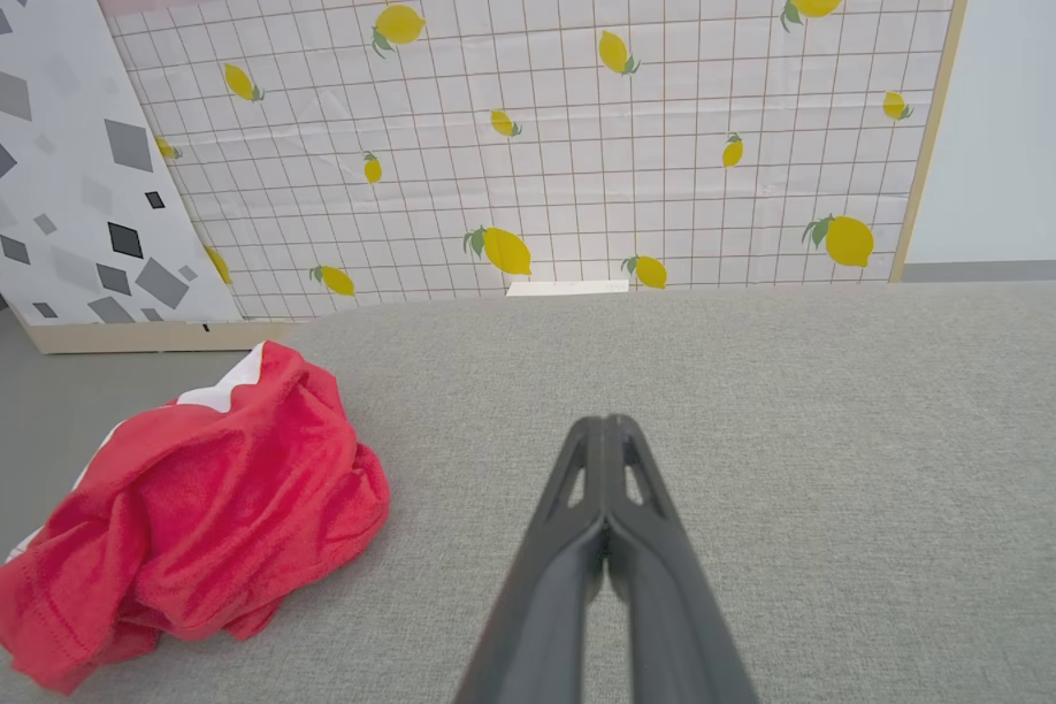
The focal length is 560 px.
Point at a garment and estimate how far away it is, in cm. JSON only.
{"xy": [193, 518], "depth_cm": 23.1}
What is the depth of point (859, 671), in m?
0.215
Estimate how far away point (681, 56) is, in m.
0.791
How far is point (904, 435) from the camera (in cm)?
30.7
